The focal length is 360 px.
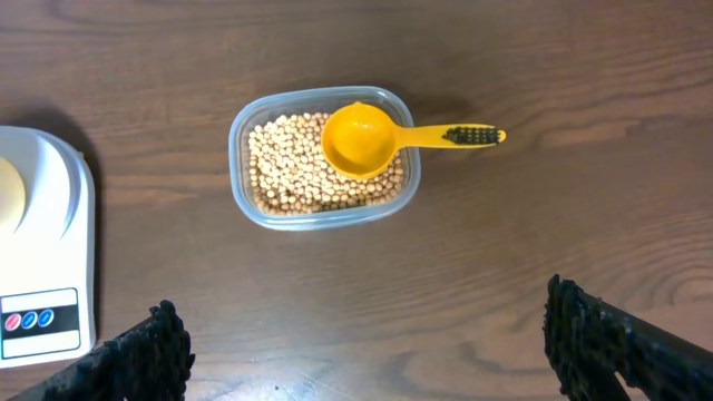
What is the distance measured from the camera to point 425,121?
1.292 ft

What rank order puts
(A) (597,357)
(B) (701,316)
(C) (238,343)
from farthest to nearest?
1. (B) (701,316)
2. (C) (238,343)
3. (A) (597,357)

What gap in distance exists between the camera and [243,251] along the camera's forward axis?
0.36 m

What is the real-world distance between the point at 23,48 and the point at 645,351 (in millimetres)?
564

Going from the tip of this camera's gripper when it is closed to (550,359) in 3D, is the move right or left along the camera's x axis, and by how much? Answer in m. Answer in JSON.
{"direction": "right", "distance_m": 0.047}

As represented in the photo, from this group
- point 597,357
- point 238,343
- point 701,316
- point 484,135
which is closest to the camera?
point 597,357

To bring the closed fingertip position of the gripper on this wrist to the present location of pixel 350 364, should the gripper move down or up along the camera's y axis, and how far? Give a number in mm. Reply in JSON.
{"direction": "down", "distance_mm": 122}

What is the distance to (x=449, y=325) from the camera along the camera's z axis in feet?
1.15

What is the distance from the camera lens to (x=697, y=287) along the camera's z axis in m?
0.37

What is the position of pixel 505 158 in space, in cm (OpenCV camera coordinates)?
(16.5, -4.3, 39.0)

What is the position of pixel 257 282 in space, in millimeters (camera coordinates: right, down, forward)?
(-92, 82, 352)

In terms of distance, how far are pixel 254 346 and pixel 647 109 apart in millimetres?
501

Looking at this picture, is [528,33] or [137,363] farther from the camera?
[528,33]

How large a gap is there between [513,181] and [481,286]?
118 millimetres

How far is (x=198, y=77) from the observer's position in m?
0.40

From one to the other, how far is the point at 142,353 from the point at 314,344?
28.1 centimetres

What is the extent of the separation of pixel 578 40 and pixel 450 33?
6.18 inches

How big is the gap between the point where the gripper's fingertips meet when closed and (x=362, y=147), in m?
0.24

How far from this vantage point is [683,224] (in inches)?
15.04

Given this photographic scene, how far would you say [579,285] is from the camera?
0.36m

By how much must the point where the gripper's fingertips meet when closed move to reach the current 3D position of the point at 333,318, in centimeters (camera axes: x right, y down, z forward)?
(-1.8, 8.0, 25.2)

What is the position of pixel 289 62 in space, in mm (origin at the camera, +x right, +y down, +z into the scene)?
(-71, -152, 403)

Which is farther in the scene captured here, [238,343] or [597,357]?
[238,343]

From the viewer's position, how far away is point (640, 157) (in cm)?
39.7

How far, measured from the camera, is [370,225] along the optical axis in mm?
367

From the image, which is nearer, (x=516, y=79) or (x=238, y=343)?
(x=238, y=343)
